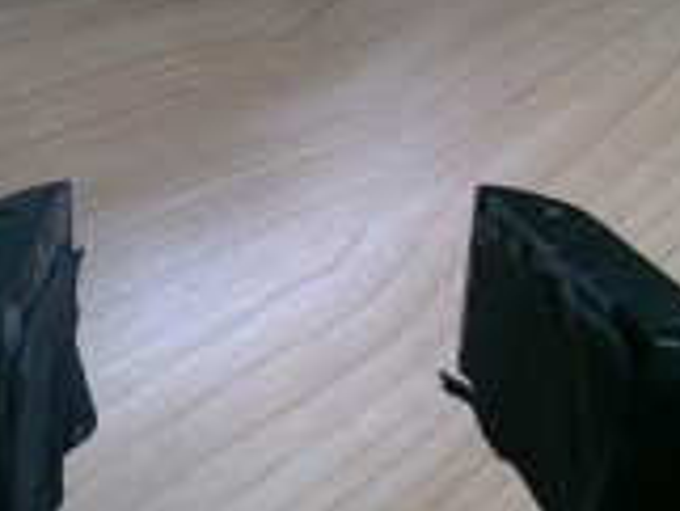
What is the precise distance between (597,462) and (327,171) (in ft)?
0.41

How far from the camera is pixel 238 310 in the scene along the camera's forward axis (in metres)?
0.18

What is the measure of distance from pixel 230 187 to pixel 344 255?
0.03m

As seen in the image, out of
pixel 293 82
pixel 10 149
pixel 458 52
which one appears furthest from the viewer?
pixel 458 52

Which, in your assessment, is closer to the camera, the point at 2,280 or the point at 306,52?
the point at 2,280

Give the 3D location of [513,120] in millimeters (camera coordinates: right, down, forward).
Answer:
(40, -32, 227)

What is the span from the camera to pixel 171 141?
0.19m

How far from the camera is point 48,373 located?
0.290ft

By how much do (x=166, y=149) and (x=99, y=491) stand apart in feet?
0.23

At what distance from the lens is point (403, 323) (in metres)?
0.19

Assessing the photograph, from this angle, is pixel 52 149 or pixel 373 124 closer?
pixel 52 149

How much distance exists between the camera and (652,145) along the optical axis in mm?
241

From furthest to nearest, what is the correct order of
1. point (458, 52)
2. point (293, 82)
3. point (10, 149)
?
point (458, 52) > point (293, 82) > point (10, 149)

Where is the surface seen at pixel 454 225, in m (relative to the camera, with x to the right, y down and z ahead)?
(0.024, -0.006, 0.207)

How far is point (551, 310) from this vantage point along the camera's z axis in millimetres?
91

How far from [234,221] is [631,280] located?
11.0cm

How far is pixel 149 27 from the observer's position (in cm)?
19.6

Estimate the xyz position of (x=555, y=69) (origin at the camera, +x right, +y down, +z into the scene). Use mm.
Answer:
(52, -46, 240)

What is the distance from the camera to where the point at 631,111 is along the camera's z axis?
0.24 meters

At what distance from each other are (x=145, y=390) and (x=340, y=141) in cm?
7.3

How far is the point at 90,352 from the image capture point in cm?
16.1

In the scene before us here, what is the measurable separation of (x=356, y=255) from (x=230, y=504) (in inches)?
2.32
